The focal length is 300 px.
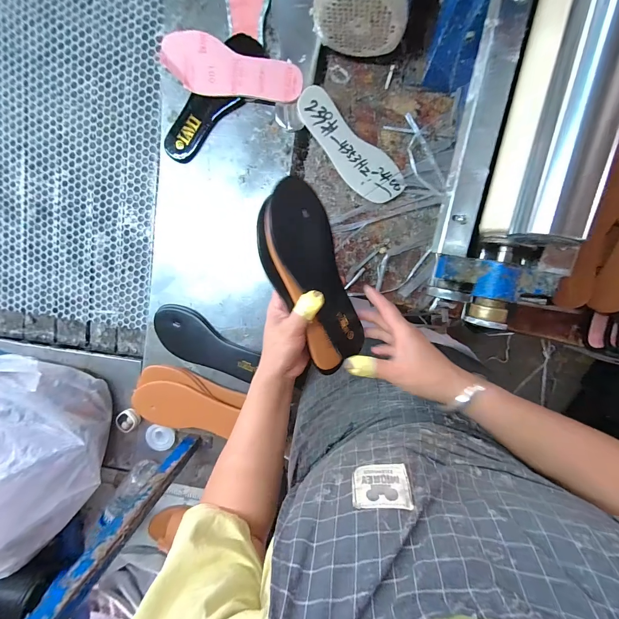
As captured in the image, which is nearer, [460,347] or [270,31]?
[270,31]

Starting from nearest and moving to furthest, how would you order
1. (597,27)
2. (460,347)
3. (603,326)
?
(597,27) < (603,326) < (460,347)

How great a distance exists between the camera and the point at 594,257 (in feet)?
1.544

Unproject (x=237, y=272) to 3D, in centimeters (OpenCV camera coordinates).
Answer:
(-13.8, -7.0, 56.6)

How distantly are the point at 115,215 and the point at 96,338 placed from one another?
0.833 ft

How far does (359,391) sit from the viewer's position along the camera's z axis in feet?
1.472

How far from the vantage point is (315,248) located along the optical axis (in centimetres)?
35.3

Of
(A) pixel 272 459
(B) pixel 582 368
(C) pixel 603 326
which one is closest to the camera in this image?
(A) pixel 272 459

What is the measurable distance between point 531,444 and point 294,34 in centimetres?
66.5

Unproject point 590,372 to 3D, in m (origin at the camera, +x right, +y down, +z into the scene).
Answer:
(1.255, 0.282, 1.320)

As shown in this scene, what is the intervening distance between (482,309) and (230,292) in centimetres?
42.4

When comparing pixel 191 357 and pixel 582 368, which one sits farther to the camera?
pixel 582 368

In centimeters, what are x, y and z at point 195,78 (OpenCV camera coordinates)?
(-19.3, -38.9, 49.7)

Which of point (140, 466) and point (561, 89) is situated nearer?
point (561, 89)

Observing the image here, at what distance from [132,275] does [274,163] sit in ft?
1.171

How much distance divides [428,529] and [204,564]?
18.7cm

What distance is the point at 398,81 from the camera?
508 millimetres

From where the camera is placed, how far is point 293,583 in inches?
7.21

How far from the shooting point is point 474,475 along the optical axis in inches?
9.87

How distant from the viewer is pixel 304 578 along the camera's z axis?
0.615 feet

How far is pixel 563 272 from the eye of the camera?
11.54 inches

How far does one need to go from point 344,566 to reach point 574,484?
0.822ft

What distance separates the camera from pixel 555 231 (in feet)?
0.758
